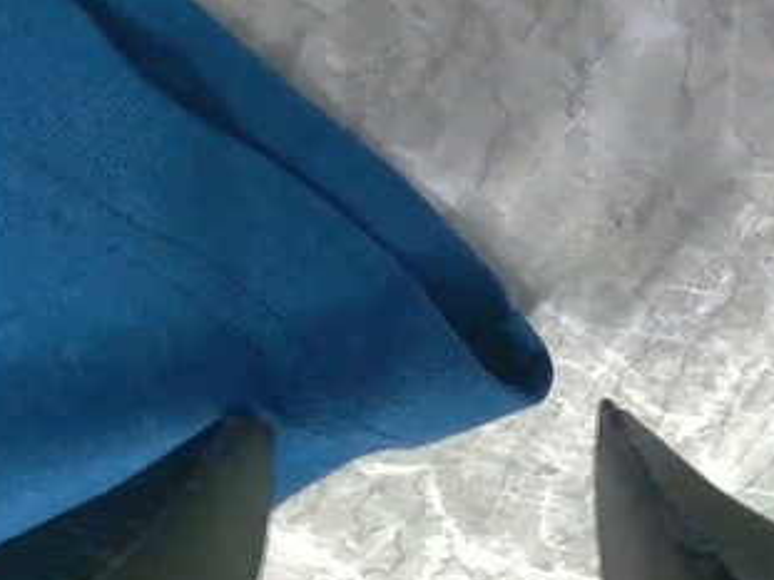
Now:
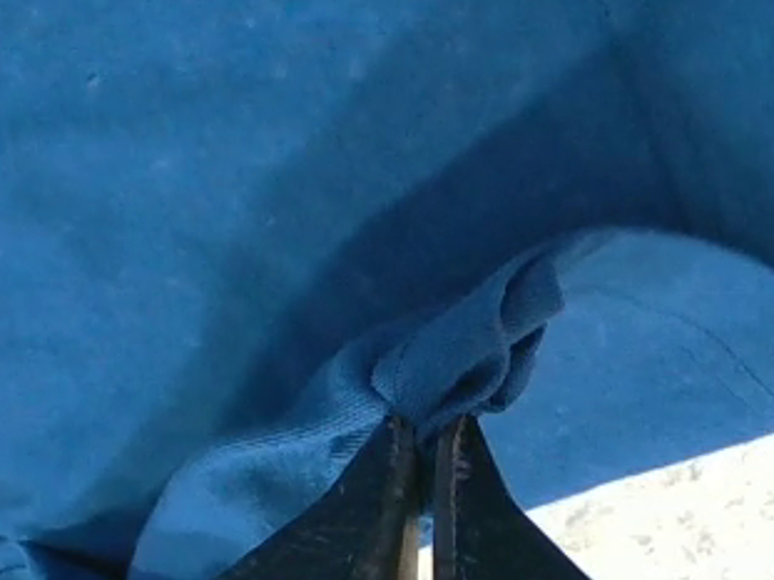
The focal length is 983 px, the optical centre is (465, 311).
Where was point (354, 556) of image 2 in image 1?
on the gripper
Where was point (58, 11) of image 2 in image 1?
out of view
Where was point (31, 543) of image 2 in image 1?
out of view
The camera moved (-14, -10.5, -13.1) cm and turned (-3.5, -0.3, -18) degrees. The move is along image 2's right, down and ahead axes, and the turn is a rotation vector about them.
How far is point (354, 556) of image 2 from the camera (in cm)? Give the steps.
Same point in image 1: it moves with the camera, so can't triangulate
Estimated depth: about 8.9 cm
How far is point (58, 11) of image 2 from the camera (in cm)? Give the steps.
Same point in image 1: out of view, so can't triangulate
Estimated depth: about 16.2 cm
